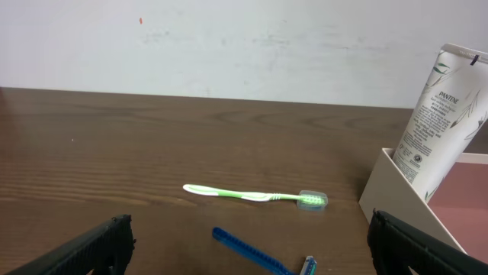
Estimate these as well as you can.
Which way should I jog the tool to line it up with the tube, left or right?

right

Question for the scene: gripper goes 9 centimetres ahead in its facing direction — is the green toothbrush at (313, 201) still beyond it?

yes

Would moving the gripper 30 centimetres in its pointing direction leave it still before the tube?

no

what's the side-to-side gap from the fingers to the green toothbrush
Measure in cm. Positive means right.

8.6

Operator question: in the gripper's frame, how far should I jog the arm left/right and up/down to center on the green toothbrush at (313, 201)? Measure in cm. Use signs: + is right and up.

[8.6, -13.8]

